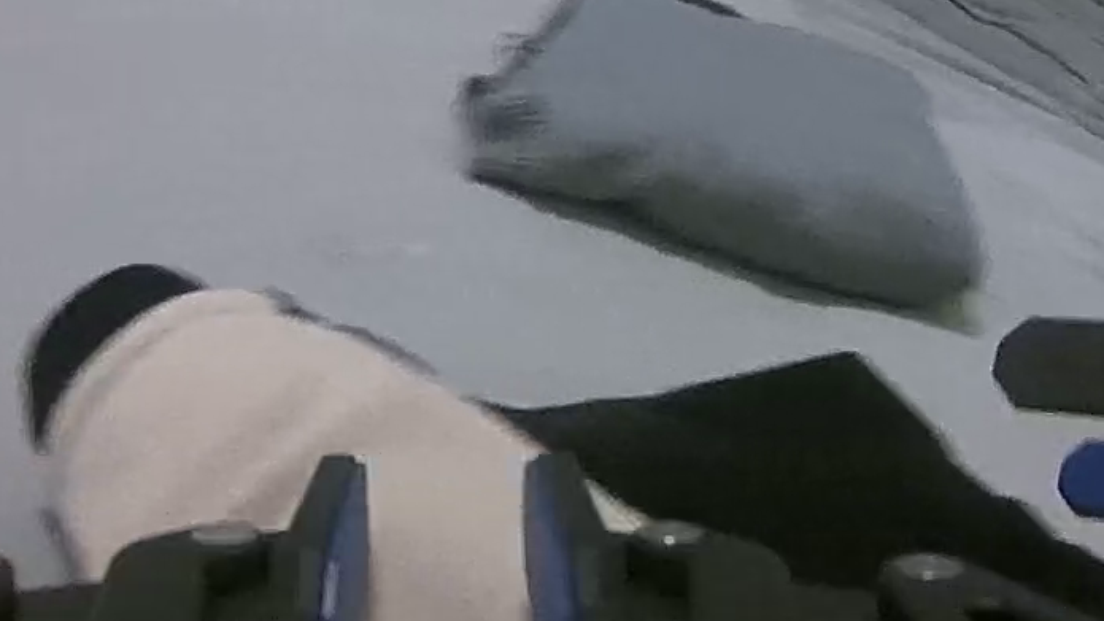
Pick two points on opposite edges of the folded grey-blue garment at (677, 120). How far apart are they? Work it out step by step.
Physical size ≈ 20.5 cm
Opposite edges: (494, 57), (979, 224)
Apparent size = √((979 − 494)² + (224 − 57)²) = 513 px
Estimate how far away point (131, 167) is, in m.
0.37
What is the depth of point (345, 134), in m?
0.44
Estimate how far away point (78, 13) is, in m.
0.48
